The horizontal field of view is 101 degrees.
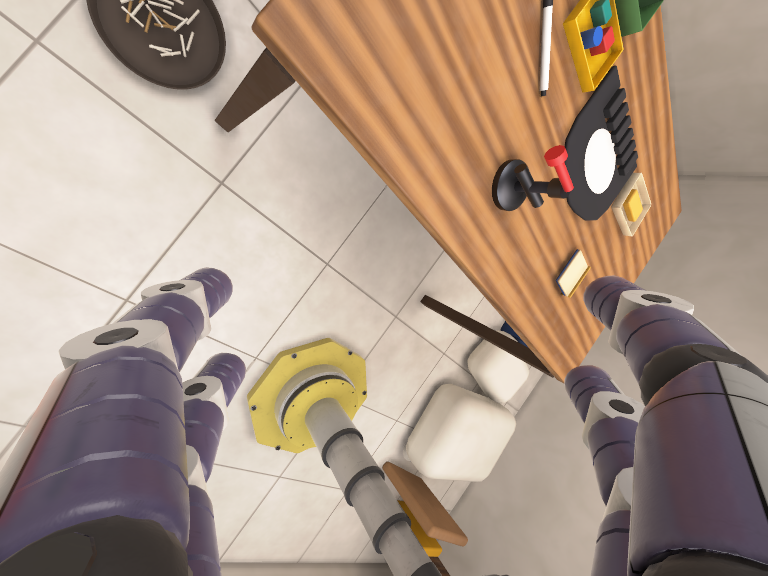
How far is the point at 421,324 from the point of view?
1.798 m

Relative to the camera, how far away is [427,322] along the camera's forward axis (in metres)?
1.818

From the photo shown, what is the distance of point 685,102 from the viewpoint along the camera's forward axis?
94.03 inches

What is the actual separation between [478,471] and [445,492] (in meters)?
0.637

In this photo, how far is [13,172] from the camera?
0.840m

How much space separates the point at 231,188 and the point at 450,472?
1.869m

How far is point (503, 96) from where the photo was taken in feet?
1.956

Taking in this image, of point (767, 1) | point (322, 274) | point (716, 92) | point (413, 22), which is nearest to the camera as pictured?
point (413, 22)

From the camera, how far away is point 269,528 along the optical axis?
167.4cm

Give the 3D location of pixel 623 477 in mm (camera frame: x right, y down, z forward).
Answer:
(92, 73, 122)

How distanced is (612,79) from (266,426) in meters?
1.672

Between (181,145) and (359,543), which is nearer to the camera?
(181,145)

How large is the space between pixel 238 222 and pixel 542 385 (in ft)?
8.718

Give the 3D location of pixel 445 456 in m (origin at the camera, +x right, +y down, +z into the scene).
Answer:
(0.351, 0.961, 1.811)

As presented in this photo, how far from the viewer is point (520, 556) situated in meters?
2.214

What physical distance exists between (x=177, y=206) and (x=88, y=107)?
12.43 inches

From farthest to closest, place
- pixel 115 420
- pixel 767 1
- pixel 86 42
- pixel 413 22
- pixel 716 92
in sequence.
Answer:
pixel 716 92 > pixel 767 1 > pixel 86 42 > pixel 413 22 > pixel 115 420

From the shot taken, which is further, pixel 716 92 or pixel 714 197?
pixel 714 197

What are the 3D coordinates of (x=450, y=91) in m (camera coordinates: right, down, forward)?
(0.112, -0.331, 0.535)

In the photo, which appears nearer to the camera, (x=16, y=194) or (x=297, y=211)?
(x=16, y=194)

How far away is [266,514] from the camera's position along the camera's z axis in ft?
5.363

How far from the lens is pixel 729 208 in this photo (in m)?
2.513

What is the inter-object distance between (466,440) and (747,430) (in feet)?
6.652
